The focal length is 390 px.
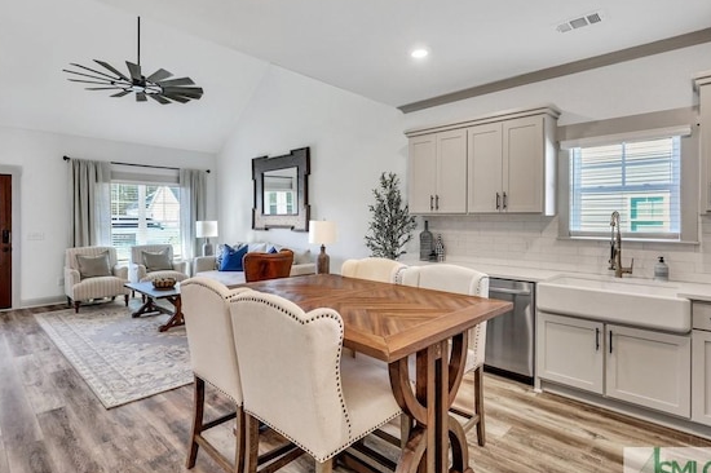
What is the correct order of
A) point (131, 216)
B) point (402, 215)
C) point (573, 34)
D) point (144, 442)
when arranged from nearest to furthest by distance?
point (144, 442)
point (573, 34)
point (402, 215)
point (131, 216)

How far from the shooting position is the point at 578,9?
2548 millimetres

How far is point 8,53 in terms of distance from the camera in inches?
179

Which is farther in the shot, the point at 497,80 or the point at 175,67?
the point at 175,67

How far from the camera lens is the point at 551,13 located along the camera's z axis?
2.60 meters

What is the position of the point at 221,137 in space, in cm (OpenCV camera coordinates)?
(-267, -197, 770)

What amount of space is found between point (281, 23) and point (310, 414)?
97.6 inches

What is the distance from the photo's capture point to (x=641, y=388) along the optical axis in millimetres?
2715

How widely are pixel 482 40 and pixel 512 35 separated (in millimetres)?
208

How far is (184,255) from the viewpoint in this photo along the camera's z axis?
25.0ft

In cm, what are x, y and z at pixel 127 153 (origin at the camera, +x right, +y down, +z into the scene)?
(-408, -149, 685)

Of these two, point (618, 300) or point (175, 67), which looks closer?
point (618, 300)

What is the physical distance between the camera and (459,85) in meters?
3.97

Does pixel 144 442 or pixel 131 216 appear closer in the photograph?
pixel 144 442

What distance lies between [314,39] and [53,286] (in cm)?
594

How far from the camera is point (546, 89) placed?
3.62 metres

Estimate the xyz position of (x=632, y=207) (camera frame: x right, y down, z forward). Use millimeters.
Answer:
(2273, -244, 3316)

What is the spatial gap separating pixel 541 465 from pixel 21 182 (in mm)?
7304

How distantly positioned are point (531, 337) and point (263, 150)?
17.4 ft

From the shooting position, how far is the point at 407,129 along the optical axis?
168 inches

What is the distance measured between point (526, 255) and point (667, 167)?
4.13 feet

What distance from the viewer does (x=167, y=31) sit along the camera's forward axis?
4.99m

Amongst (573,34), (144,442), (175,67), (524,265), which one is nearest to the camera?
(144,442)
